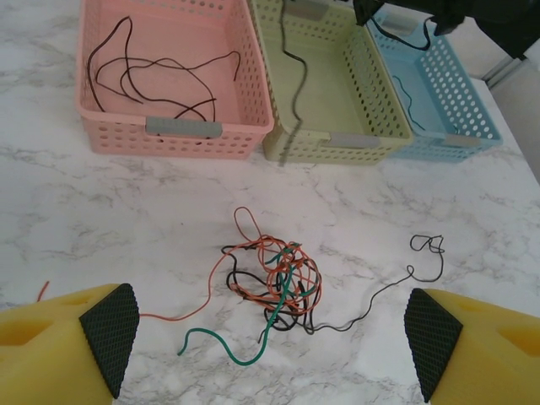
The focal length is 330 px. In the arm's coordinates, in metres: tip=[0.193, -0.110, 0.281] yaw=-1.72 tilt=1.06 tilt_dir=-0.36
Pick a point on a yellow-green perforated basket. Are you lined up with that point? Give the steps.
Yellow-green perforated basket: pixel (337, 150)
Spot straight below the gripper: (172, 358)
Offset right in the image ≈ 0.179 m
Offset up in the image ≈ 0.269 m
Image right, in the arm's axes = (cos(yaw), sin(yaw)) = (cos(-1.72), sin(-1.72)) = (-0.149, -0.989)
Image up, in the arm's axes = (-sin(yaw), cos(yaw)) = (0.989, -0.149)
Move = offset right × image right + offset up × image up = 0.179 × (-0.149, -0.989) + 0.269 × (0.989, -0.149) = (0.239, -0.217) m
Goal = tip + move = (0.193, -0.110) + (0.239, -0.217) = (0.432, -0.327) m
Distance to move = √(0.239² + (-0.217)²) = 0.323 m
Lined up (within 0.02 m)? 0.323 ≥ 0.02, so no
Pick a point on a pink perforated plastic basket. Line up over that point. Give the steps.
Pink perforated plastic basket: pixel (169, 145)
Spot straight below the gripper: (172, 358)
Offset right in the image ≈ -0.043 m
Offset up in the image ≈ 0.225 m
Image right, in the arm's axes = (cos(yaw), sin(yaw)) = (cos(-1.72), sin(-1.72)) = (-0.149, -0.989)
Image up, in the arm's axes = (-sin(yaw), cos(yaw)) = (0.989, -0.149)
Move = offset right × image right + offset up × image up = -0.043 × (-0.149, -0.989) + 0.225 × (0.989, -0.149) = (0.229, 0.009) m
Goal = tip + move = (0.193, -0.110) + (0.229, 0.009) = (0.422, -0.101) m
Distance to move = √(0.229² + 0.009²) = 0.229 m
Lined up before the move (within 0.02 m)? 0.229 ≥ 0.02, so no
